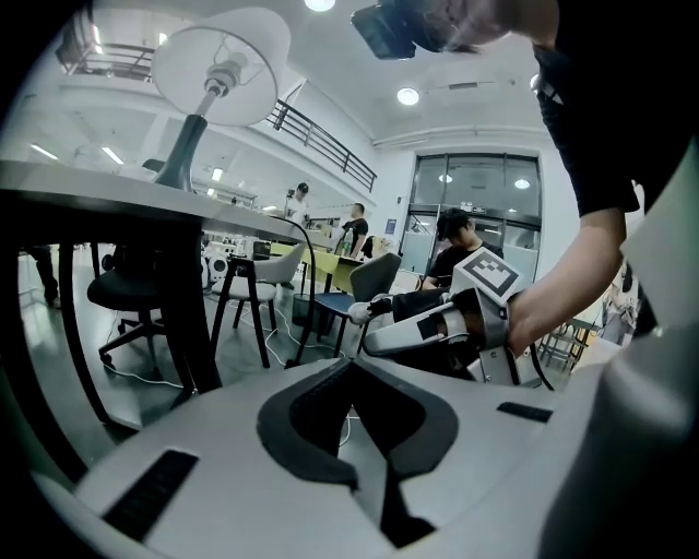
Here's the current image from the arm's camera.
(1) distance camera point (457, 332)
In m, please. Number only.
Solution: 0.14
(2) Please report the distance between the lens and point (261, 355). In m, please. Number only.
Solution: 0.84
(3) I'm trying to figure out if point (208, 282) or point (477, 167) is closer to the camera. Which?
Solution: point (208, 282)
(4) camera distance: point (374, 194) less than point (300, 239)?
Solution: No
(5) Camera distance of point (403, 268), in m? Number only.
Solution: 4.59
